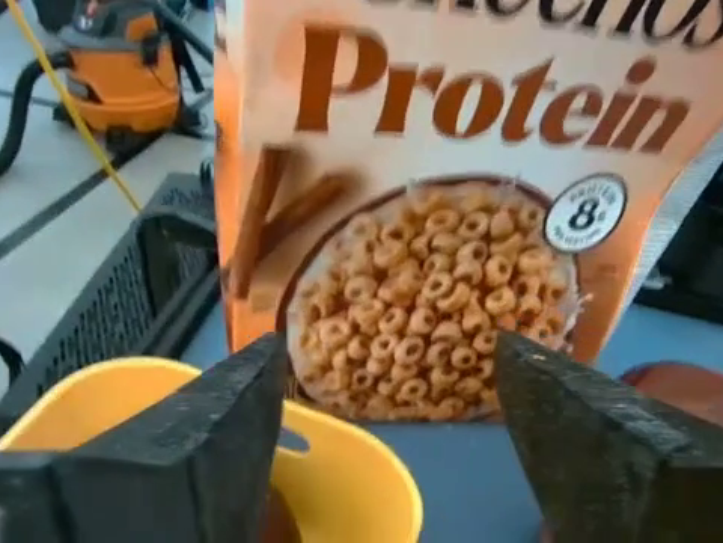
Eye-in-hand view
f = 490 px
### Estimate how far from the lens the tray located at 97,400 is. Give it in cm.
18.7

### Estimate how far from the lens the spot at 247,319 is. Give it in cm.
21.3

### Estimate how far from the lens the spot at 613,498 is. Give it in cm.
6.9

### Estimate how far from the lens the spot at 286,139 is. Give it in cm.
16.2

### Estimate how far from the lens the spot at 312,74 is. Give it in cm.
14.9

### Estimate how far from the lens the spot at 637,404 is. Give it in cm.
7.5

